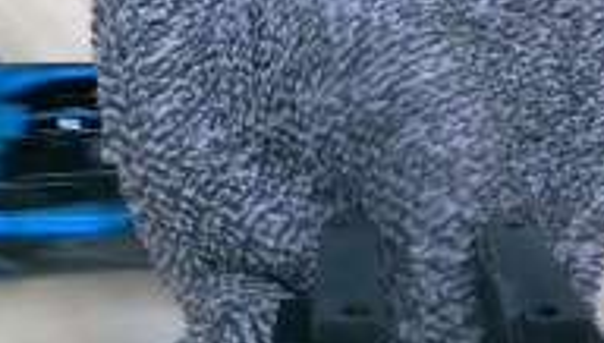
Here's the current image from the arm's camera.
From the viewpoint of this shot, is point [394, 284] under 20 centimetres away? yes
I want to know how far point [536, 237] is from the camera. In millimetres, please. approx. 89 millimetres
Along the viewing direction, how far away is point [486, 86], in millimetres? approx. 109 millimetres
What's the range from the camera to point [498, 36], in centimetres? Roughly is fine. approx. 11 centimetres
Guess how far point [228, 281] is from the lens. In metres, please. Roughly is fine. approx. 0.10 metres
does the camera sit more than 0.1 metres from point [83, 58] yes
